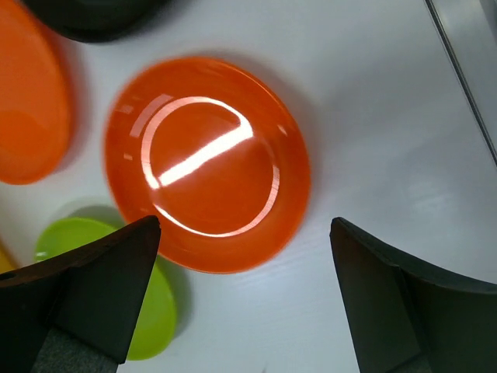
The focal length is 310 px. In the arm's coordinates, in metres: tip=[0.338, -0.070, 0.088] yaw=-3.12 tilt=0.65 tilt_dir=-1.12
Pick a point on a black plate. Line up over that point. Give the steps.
Black plate: at (88, 21)
Going straight down, the gripper lands at: (275, 186)
Offset right in the picture ≈ -0.121 m
Offset up in the picture ≈ 0.106 m
Picture right, in the arm's axes = (cos(yaw), sin(yaw)) = (cos(-3.12), sin(-3.12)) = (-1.000, -0.022)
Picture up, in the arm's axes = (-sin(yaw), cos(yaw)) = (0.022, -1.000)
Move = offset right × picture right + offset up × picture up = -0.121 × (-1.000, -0.022) + 0.106 × (0.022, -1.000) = (0.123, -0.103) m
Target = tip + move = (0.338, -0.070) + (0.123, -0.103) = (0.461, -0.173) m
Length of the move = √(0.123² + (-0.103)²) = 0.160 m
Already lined up (within 0.02 m)? 0.160 ≥ 0.02, so no
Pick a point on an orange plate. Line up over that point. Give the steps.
Orange plate: at (206, 155)
Going straight down, the gripper lands at: (275, 186)
Offset right in the picture ≈ -0.050 m
Offset up in the picture ≈ 0.019 m
Picture right, in the arm's axes = (cos(yaw), sin(yaw)) = (cos(-3.12), sin(-3.12)) = (-1.000, -0.022)
Picture up, in the arm's axes = (-sin(yaw), cos(yaw)) = (0.022, -1.000)
Move = offset right × picture right + offset up × picture up = -0.050 × (-1.000, -0.022) + 0.019 × (0.022, -1.000) = (0.050, -0.018) m
Target = tip + move = (0.338, -0.070) + (0.050, -0.018) = (0.388, -0.088) m
Length of the move = √(0.050² + (-0.018)²) = 0.053 m
Already lined up (within 0.02 m)? 0.053 ≥ 0.02, so no
